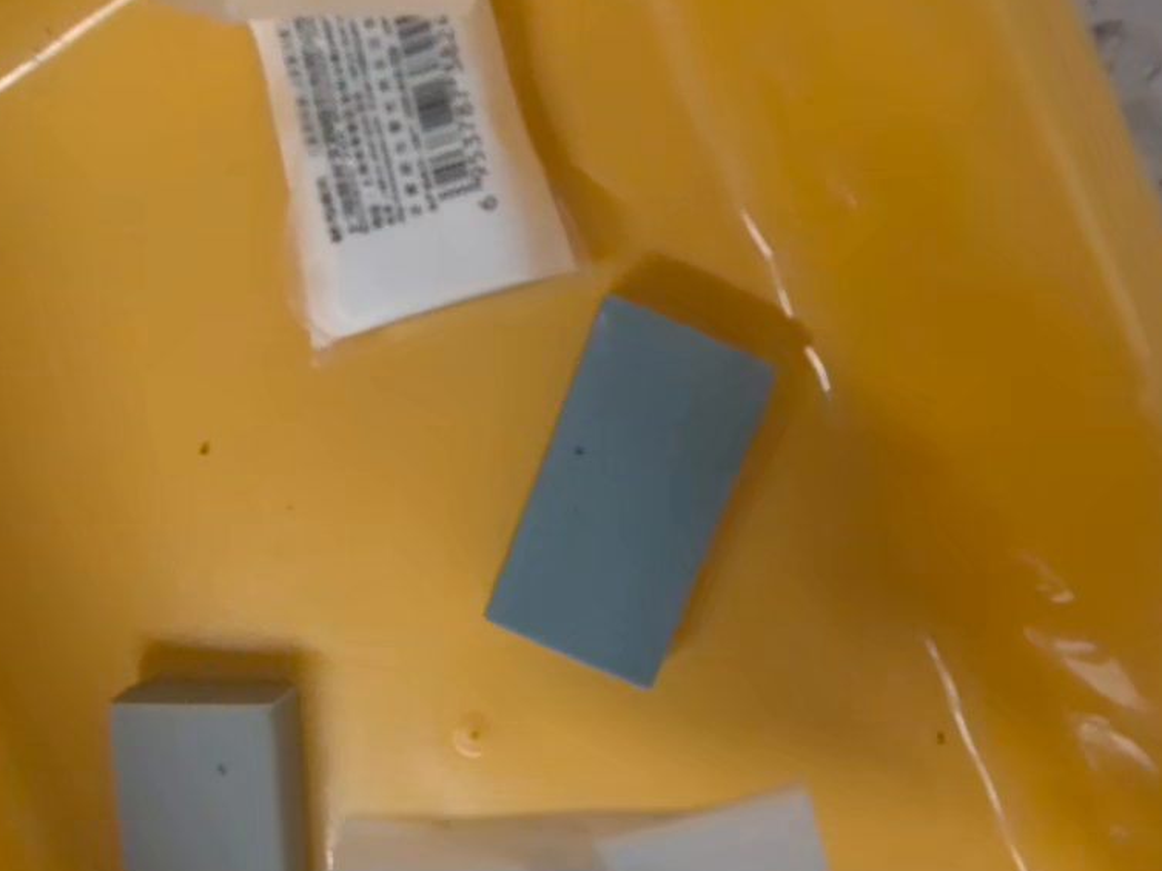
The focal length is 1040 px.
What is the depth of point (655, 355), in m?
0.136
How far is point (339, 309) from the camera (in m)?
0.137
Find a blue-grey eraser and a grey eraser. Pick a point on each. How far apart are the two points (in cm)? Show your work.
Blue-grey eraser: pixel (629, 489), depth ≈ 13.8 cm
Grey eraser: pixel (213, 854), depth ≈ 15.0 cm
Offset across the image ≈ 7.7 cm
Depth offset = 15.0 − 13.8 = 1.2 cm
Distance = √(offset across the image² + depth offset²) = √(7.7² + 1.2²) = 7.8 cm
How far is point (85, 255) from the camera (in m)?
0.147
